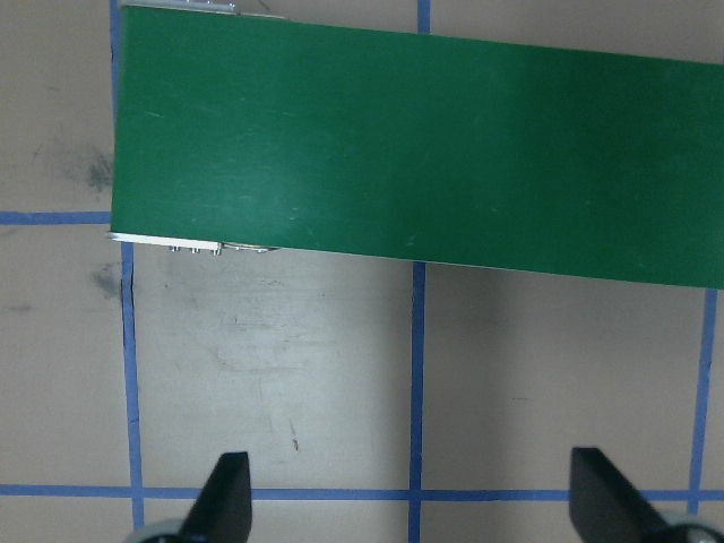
What distance is pixel 678,408 from the camera at? [cm] Use a full sentence.
Pixel 678,408 is at a depth of 44.1 centimetres.
How far from the camera would you say pixel 370,94 is? [cm] Use a full sentence.
Seen from the camera, pixel 370,94 lies at a depth of 35.2 centimetres.
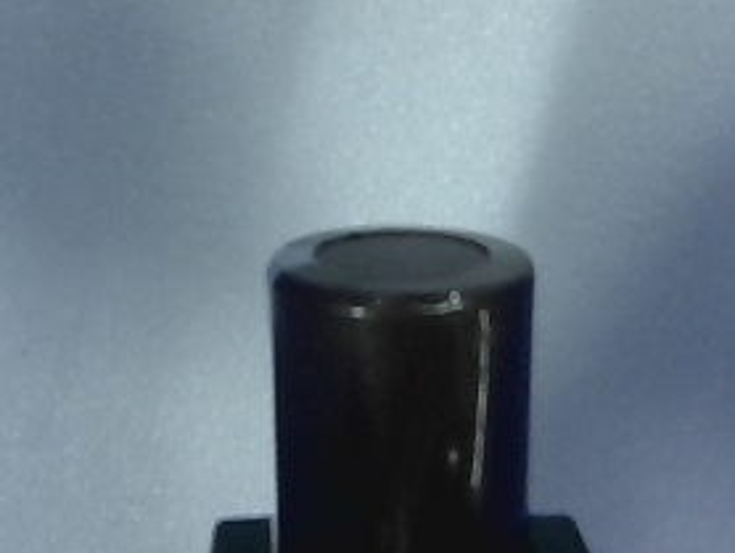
What distance is pixel 559,125 from the camera at? [cm] Use a full sentence.
Pixel 559,125 is at a depth of 23.3 centimetres.
How far from the camera would you say pixel 456,1 is? [cm] Use a full sentence.
Seen from the camera, pixel 456,1 lies at a depth of 22.3 centimetres.
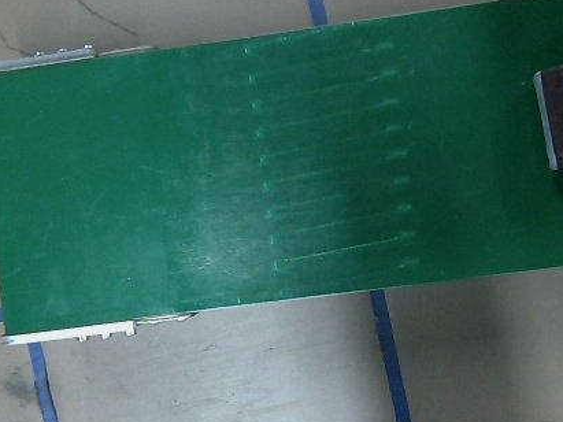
What distance is pixel 211,315 from the camera at? [cm] Use a full sentence.
Pixel 211,315 is at a depth of 43.4 centimetres.
How far from the camera would you say pixel 132,369 is? [cm] Use a full sentence.
Seen from the camera, pixel 132,369 lies at a depth of 43.9 centimetres.
